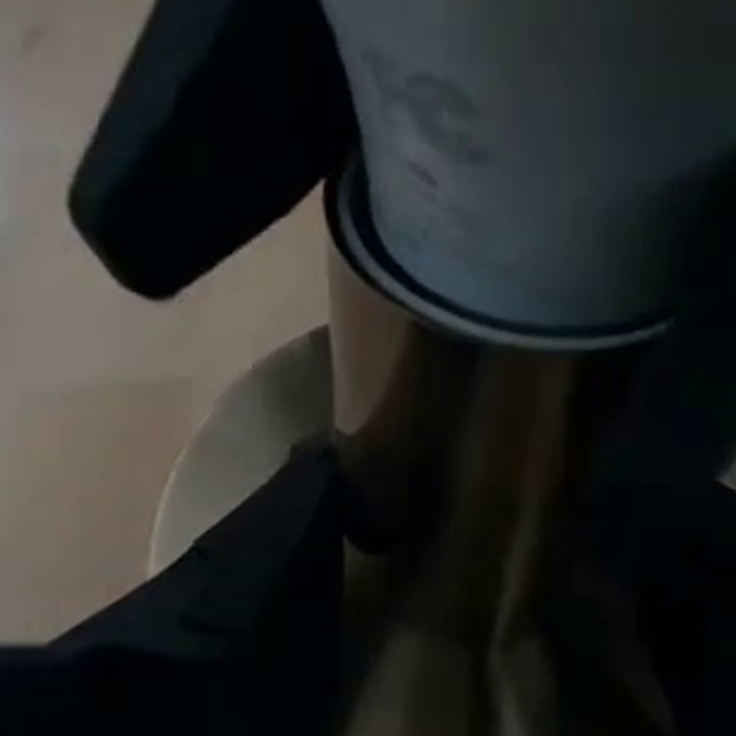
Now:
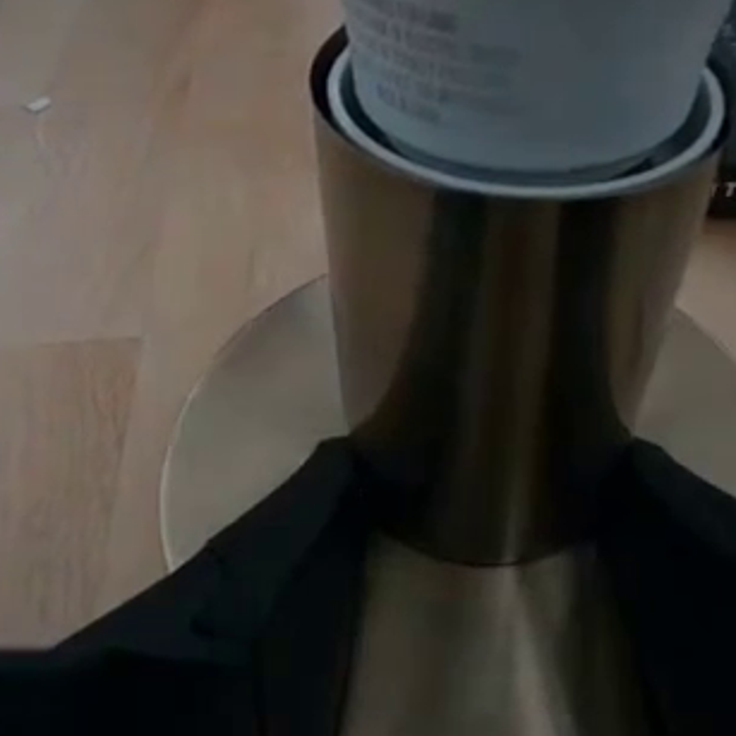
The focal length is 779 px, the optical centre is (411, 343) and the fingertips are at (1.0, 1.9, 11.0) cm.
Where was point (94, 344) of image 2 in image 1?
[153, 383]
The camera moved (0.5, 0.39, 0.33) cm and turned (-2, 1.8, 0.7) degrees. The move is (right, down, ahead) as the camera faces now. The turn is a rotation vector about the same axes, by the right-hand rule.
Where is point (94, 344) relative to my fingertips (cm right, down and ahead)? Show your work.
Match in image 1: (153, 383)
Lens distortion: small
With the camera's turn undone = (153, 383) rotated by (2, -1.8, -0.7) degrees = (126, 359)
Disparity in x = 126 - 94 = 32 px
Pixels from centre = 126 - 411 = -285 px
Depth = (focal length × move right - pixels from centre × move ahead) / disparity = (779 × 0.5 - (-285) × 0.33) / 32 = (389.5 - (-94.05)) / 32 = 483.55 / 32 = 15.1 cm
Right of the camera = (x - centre x) × depth / focal length = (94 - 411) × 15.1 / 779 = -6.1 cm
Down from the camera = (y - centre y) × depth / focal length = (344 - 343) × 15.1 / 779 = 0.0 cm
From the fingertips = (right, down, depth) - fingertips = (-6.1, 0.0, 15.1) - (1.0, 1.9, 11.0) = (-7.1, -1.9, 4.1) cm
Between the fingers? no
